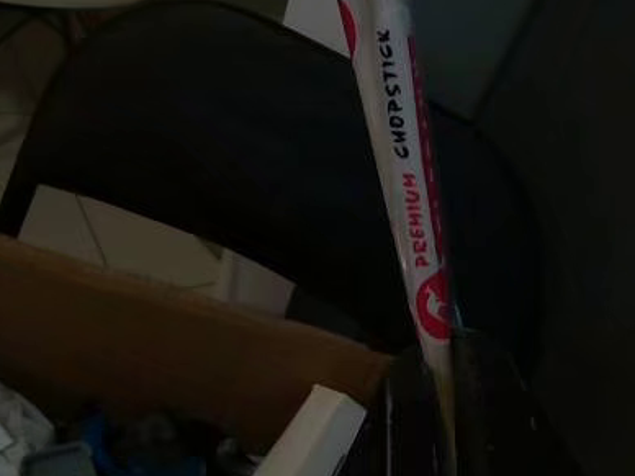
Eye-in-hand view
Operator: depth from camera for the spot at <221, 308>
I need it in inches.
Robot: 17.6
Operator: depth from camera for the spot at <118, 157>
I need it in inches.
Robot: 19.5
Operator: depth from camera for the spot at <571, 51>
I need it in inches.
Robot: 18.7
